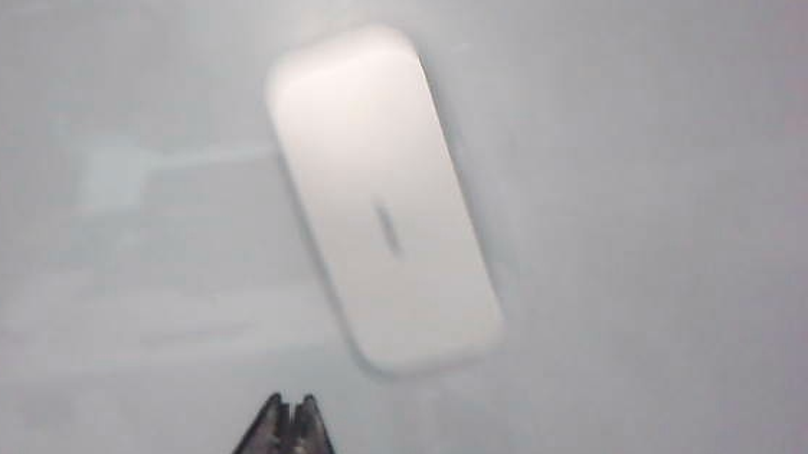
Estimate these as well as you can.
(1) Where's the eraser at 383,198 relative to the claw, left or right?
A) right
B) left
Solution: A
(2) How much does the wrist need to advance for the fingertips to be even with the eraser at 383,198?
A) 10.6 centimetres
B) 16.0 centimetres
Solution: B
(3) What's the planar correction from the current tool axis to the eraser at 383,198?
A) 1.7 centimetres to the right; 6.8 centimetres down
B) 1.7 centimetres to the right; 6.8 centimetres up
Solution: A
